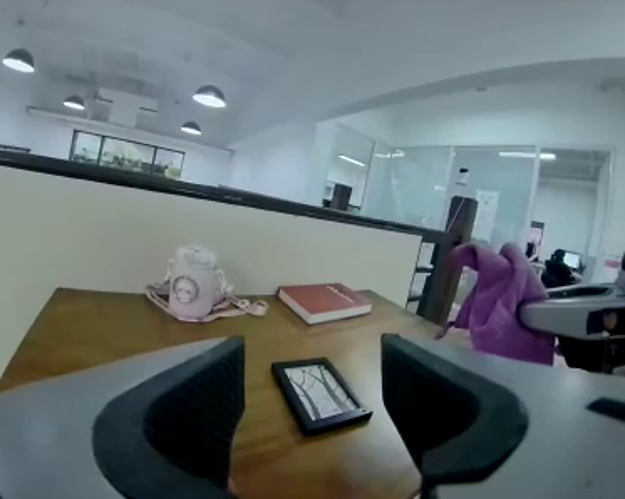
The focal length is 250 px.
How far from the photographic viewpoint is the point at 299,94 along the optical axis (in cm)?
329.4

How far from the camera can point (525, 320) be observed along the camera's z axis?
0.626 feet

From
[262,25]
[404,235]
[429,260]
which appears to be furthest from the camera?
[262,25]

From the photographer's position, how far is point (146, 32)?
276.6 centimetres

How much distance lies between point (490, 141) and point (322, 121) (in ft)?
7.830

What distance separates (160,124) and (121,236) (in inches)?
236.84

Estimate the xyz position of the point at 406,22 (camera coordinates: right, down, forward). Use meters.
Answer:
(0.909, -2.138, 1.750)

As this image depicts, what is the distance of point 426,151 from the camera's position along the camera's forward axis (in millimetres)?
3699

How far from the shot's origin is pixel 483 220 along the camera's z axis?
3.011 meters

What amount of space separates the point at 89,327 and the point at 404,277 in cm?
112.0

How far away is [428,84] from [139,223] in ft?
7.183

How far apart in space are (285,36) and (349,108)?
187.7 centimetres

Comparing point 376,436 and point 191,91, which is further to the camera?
point 191,91

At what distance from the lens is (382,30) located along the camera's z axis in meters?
1.992

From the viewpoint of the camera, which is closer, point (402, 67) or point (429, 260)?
point (429, 260)

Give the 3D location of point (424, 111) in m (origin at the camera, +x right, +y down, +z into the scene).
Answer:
(1.781, -2.140, 3.396)

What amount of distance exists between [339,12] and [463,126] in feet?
7.904

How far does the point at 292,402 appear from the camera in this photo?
0.361 meters

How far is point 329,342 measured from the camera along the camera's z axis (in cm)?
57.5

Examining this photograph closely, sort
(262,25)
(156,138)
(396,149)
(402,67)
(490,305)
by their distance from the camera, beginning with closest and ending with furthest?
(490,305), (402,67), (262,25), (396,149), (156,138)

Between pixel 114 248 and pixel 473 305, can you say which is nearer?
pixel 473 305

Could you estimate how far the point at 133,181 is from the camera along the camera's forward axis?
496 millimetres

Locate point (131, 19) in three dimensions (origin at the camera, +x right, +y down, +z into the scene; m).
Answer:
(-2.860, -3.479, 2.432)
